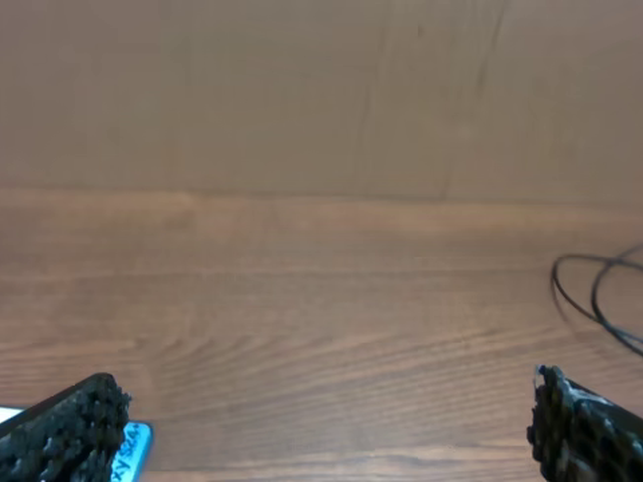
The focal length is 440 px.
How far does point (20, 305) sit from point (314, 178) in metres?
0.371

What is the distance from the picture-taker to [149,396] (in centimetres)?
36.3

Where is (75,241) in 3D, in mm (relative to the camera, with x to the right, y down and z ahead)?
(-278, 1, 498)

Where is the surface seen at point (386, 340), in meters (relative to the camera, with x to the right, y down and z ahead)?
(0.066, 0.101, 0.438)

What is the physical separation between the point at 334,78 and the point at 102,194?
0.334 meters

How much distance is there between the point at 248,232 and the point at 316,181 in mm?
133

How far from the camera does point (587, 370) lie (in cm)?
43.6

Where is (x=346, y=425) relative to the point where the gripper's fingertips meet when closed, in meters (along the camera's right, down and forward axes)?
(0.019, 0.120, 0.267)

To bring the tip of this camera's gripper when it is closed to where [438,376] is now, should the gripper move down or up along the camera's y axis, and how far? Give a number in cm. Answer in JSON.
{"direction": "down", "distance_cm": 9.5}

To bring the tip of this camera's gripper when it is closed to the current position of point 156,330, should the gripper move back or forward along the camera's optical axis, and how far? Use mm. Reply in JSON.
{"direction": "forward", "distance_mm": 322}

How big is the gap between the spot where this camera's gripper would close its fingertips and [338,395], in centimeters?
30.5

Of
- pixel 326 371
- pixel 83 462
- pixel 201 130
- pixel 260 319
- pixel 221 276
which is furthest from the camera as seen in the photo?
pixel 201 130

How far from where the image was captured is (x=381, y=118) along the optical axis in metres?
0.573

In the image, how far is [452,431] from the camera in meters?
0.368

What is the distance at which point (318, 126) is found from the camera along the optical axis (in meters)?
0.569

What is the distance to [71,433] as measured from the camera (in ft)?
0.259

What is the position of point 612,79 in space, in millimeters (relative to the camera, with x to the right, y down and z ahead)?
(400, -222, 581)

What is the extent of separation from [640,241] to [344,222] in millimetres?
457

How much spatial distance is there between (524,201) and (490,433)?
1.425 feet

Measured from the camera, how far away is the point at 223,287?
1.538 ft

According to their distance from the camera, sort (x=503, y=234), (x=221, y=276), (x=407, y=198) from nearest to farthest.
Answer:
1. (x=221, y=276)
2. (x=503, y=234)
3. (x=407, y=198)

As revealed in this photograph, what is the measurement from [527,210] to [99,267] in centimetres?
60.0

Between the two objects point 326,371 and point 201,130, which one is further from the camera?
point 201,130

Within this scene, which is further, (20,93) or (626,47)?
(626,47)

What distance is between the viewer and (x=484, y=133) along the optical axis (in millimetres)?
607

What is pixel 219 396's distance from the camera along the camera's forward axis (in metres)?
0.370

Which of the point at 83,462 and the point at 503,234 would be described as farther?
the point at 503,234
